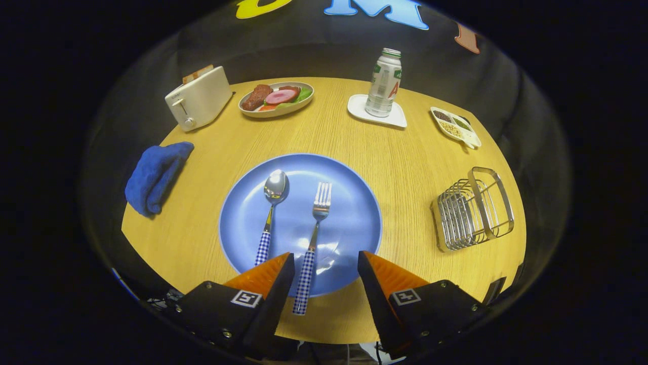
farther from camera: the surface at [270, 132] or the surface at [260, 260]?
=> The surface at [270, 132]
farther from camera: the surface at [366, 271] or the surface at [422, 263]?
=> The surface at [422, 263]
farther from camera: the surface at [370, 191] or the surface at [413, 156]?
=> The surface at [413, 156]
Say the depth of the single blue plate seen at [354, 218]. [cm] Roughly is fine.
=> ~20 cm
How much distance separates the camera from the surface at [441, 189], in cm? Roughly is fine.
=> ~23 cm
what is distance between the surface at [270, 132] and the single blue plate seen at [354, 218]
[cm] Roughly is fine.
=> ~25 cm
